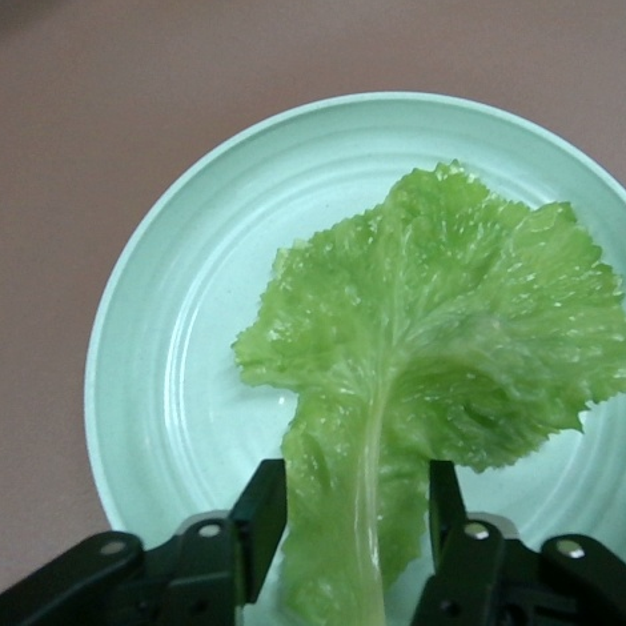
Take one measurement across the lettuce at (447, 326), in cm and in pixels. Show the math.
True size: about 13.2 cm
Edges: (288, 477), (572, 208)
Apparent size = sqrt((572 - 288)^2 + (477 - 208)^2) = 391 px
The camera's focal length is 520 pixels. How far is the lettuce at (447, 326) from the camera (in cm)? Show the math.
Distance from the camera = focal length * true size / apparent size = 520 * 13.2 / 391 = 17.6 cm
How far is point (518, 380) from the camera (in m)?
0.16
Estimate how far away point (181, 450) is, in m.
0.17
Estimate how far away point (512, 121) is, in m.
0.19
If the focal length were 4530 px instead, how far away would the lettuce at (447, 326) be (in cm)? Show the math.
Distance from the camera = focal length * true size / apparent size = 4530 * 13.2 / 391 = 152.9 cm
